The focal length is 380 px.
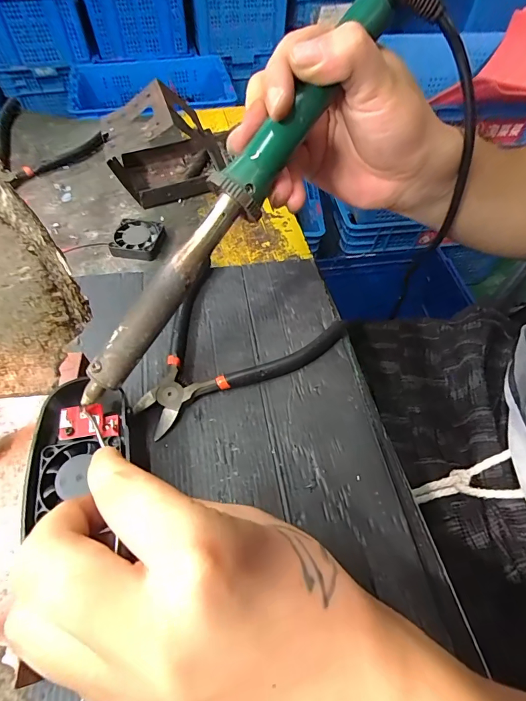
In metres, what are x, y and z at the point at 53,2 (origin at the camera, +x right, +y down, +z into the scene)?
(-0.728, -1.208, 1.329)

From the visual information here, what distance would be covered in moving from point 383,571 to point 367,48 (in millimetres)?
262

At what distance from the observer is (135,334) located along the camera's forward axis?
20.3 cm

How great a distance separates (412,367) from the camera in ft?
1.372

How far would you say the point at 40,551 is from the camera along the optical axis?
11.8cm

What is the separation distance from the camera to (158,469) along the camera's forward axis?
234 millimetres

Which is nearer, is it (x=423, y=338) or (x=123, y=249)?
(x=123, y=249)

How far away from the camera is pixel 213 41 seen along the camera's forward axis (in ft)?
5.017

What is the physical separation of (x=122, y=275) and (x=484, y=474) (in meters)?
0.349

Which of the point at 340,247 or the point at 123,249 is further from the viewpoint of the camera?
the point at 340,247

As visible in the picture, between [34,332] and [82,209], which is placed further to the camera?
[82,209]

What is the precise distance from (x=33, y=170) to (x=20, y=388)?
11.24 inches

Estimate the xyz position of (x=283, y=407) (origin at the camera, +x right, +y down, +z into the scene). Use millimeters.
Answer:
(14, 39, 260)

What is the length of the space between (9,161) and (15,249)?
30.3cm

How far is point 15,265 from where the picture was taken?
7.33 inches

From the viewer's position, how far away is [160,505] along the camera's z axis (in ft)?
0.417

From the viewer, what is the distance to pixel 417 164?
0.740 ft

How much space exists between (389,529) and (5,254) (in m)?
0.244

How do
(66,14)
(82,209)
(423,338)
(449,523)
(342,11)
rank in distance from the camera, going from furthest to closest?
(342,11) → (66,14) → (423,338) → (82,209) → (449,523)

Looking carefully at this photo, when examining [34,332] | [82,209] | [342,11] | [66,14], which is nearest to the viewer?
[34,332]

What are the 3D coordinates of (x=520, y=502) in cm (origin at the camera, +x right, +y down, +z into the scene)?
(20.2, 11.9, 30.0)

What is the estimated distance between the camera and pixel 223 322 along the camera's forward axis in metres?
0.299

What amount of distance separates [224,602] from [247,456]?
0.132 m
